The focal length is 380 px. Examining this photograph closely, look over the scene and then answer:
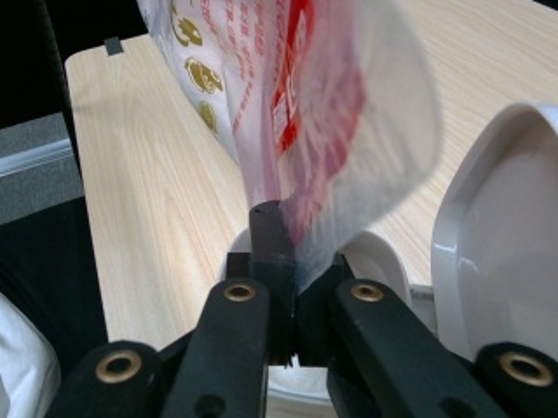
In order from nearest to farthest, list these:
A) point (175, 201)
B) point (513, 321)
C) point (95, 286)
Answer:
point (513, 321) < point (175, 201) < point (95, 286)

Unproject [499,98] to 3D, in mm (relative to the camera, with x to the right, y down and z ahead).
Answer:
(216, -109, 389)

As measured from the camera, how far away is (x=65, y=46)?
3.582 ft

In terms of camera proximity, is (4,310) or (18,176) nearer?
(4,310)

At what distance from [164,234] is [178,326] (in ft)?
0.259

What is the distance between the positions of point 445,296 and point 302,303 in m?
0.079

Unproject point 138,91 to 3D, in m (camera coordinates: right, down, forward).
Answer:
(-0.161, -0.135, 0.422)

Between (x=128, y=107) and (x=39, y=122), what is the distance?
4.036 ft

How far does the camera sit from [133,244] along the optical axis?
0.946 feet

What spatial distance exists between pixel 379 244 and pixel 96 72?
43.9 centimetres

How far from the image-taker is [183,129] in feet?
1.230

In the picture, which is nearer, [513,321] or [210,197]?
[513,321]

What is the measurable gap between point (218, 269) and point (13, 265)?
23.0 cm

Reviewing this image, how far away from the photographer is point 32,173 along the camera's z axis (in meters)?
1.201

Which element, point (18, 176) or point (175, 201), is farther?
point (18, 176)

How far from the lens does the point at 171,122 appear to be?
0.382 meters

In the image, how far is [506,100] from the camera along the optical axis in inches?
15.26

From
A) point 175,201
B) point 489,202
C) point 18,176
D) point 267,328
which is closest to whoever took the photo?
point 267,328

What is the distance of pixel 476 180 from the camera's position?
137 millimetres

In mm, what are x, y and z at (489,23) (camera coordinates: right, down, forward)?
(257, -229, 485)

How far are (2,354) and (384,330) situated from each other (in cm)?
31.2

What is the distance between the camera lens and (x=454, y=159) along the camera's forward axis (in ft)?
1.105

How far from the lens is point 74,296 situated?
13.79 inches
